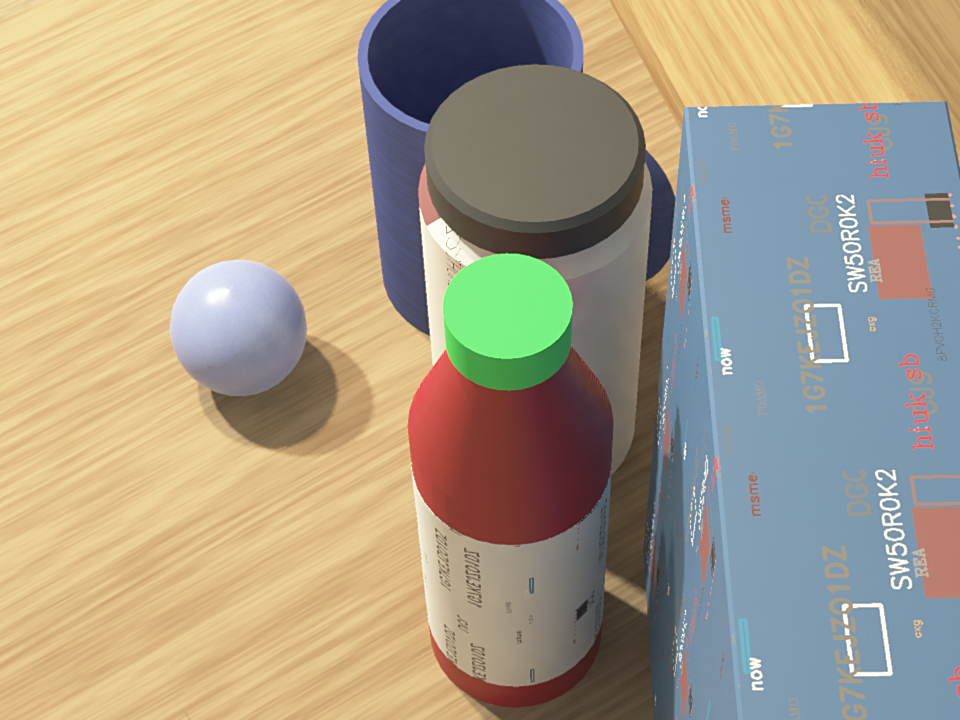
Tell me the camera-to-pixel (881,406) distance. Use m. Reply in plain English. The distance from the camera to pixel (881,406) is 0.372 meters.
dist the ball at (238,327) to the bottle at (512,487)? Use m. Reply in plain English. The distance of the ball at (238,327) from the bottle at (512,487) is about 0.161 meters.
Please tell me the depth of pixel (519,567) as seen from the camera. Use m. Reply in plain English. Pixel (519,567) is at a depth of 0.487 meters.
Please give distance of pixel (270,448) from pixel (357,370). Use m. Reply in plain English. The estimated distance from pixel (357,370) to pixel (270,448) is 0.040 meters.
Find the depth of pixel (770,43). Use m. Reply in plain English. The estimated depth of pixel (770,43) from the camera is 0.687 meters.
